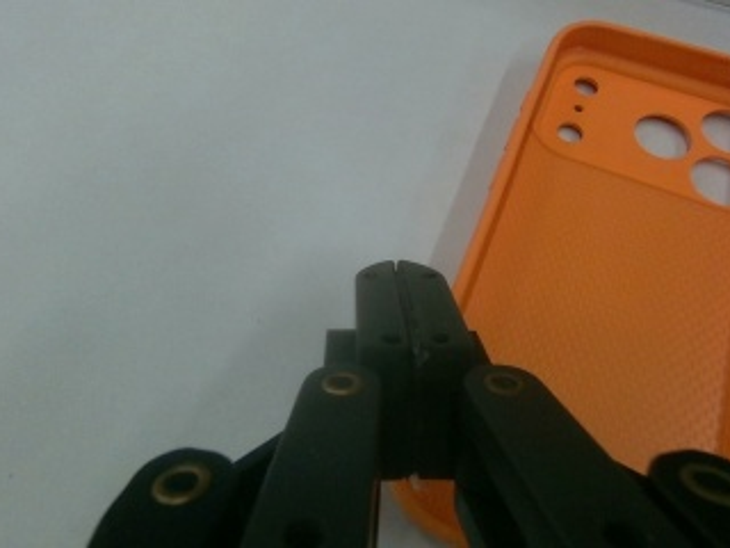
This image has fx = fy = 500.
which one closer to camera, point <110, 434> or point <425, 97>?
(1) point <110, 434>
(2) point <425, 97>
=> 1
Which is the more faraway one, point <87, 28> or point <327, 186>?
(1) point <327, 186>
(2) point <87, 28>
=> 2
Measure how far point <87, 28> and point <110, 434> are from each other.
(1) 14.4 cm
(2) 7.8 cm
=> 1
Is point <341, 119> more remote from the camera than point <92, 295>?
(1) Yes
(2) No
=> 1
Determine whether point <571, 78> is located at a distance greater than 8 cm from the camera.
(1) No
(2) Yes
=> 2
